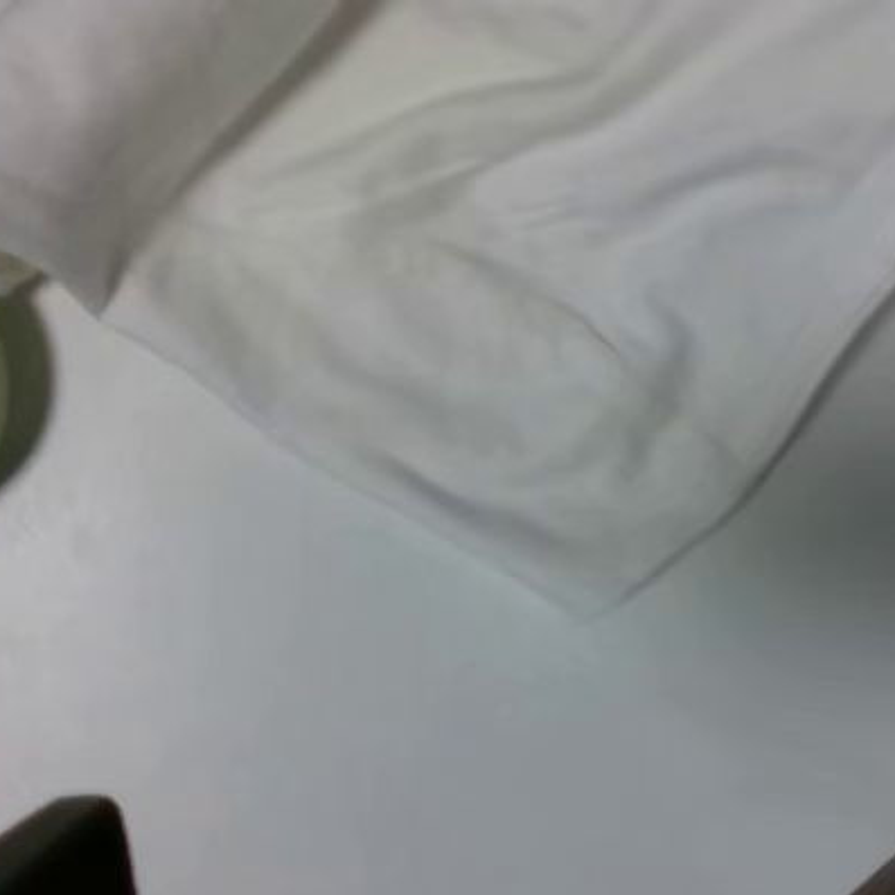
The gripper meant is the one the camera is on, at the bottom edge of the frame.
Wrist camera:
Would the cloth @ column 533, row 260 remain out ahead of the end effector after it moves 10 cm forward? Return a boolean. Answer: True
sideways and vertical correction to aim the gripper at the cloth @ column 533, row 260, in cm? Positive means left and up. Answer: [+2.5, +1.5]
